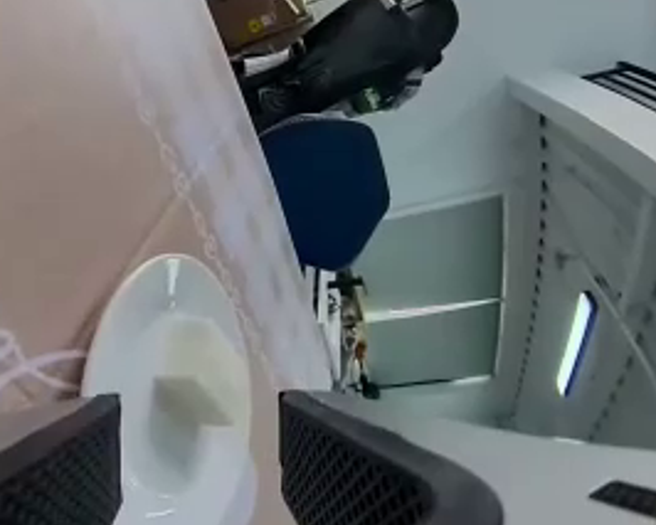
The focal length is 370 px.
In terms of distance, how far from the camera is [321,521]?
8.6cm

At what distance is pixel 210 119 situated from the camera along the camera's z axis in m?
0.273

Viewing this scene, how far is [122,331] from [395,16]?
1.130 meters

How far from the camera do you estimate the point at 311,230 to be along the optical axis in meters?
1.040

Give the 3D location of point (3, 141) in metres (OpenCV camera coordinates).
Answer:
(-0.107, -0.040, 0.088)

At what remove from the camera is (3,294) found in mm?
87

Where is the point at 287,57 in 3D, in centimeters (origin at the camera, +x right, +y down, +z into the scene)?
(-9.7, -63.6, 106.4)

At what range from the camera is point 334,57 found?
1071mm

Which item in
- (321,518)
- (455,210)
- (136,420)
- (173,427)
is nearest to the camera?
(321,518)

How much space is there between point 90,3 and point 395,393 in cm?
628.0

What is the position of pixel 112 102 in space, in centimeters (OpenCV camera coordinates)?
(-10.3, -8.0, 15.1)

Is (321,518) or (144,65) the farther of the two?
(144,65)

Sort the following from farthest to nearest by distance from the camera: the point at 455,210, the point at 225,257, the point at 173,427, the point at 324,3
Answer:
the point at 455,210 > the point at 324,3 > the point at 225,257 > the point at 173,427

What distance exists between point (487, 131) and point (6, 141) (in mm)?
4088

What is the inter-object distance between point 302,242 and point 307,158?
0.241m

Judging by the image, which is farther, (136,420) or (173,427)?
(173,427)

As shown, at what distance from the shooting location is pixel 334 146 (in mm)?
933

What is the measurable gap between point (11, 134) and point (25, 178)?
17 mm

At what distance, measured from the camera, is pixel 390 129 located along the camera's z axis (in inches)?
141.59

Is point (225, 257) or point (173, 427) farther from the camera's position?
point (225, 257)

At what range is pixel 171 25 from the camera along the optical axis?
22.2 cm

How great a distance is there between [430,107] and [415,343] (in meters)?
3.154

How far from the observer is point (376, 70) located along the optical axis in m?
0.929
